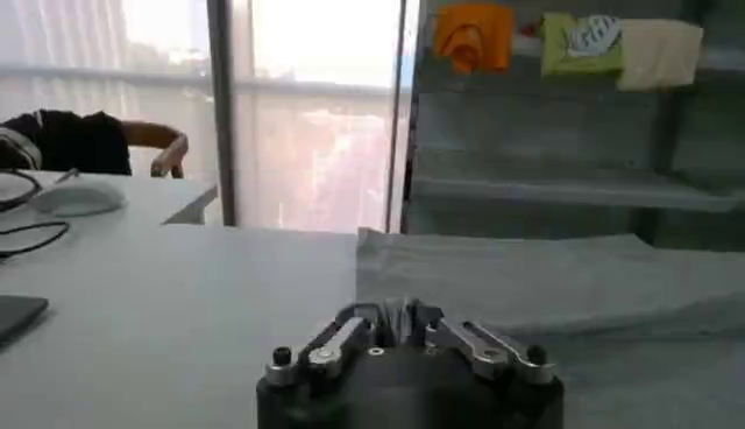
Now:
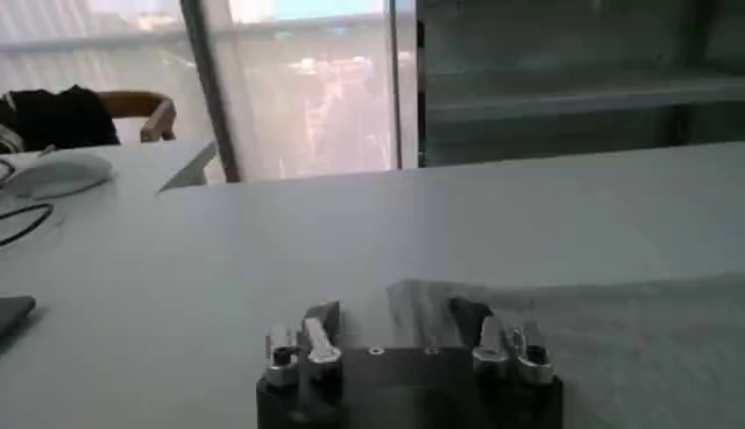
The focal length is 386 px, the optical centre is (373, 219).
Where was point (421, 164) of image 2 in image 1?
[403, 229]
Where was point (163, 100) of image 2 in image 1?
[178, 136]
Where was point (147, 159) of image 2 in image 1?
[155, 193]
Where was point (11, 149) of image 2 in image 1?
[29, 161]
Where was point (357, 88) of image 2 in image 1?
[359, 148]
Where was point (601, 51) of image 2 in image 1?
[580, 148]
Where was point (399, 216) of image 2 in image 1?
[361, 275]
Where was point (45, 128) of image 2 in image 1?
[66, 147]
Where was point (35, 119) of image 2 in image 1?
[58, 137]
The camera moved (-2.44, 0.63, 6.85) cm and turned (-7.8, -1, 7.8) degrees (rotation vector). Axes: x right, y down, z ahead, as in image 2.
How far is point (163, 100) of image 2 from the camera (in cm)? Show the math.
In image 1: (178, 136)
Lens distortion: small
With the camera's turn undone = (178, 136) rotated by (7.8, 1, -7.8) degrees = (167, 108)
Parallax in y = 108 - 100 = 8 px, too small to triangulate
Depth: about 124.8 cm
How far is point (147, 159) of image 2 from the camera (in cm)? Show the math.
In image 1: (155, 193)
Lens distortion: small
With the camera's turn undone = (155, 193) rotated by (7.8, 1, -7.8) degrees = (156, 170)
Parallax in y = 170 - 159 = 11 px
Pixels from centre = 170 - 219 = -49 px
Depth = (focal length * move down - pixels from centre * move ahead) / parallax = (386 * 0.63 - (-49) * 6.85) / 11 = (243.18 - (-335.65)) / 11 = 578.83 / 11 = 52.6 cm
